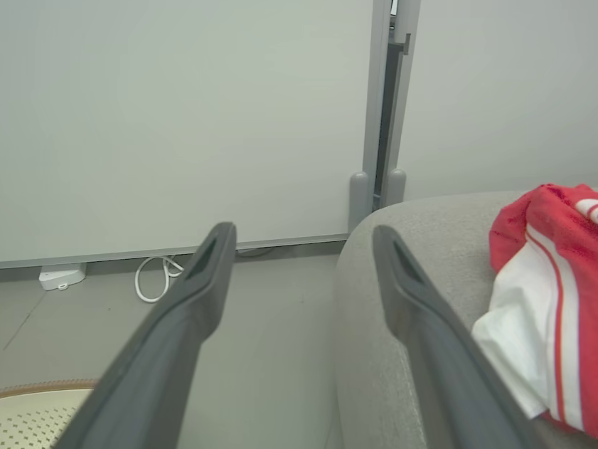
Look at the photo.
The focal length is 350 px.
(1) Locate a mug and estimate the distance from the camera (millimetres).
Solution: not in this picture
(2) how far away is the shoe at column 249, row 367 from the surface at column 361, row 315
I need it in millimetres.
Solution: can't see any shoe
(3) Where in the image can you see the grey seat?
Solution: column 424, row 247
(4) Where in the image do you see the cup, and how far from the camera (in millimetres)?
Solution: no cup visible
